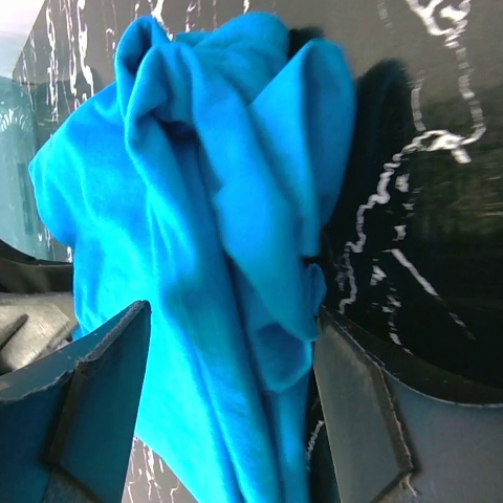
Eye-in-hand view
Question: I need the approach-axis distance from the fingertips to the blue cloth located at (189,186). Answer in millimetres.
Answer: 21 mm.

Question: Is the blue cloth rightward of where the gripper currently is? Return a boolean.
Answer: False

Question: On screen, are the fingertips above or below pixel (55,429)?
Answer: Above.

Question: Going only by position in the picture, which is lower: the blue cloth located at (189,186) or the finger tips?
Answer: The finger tips.

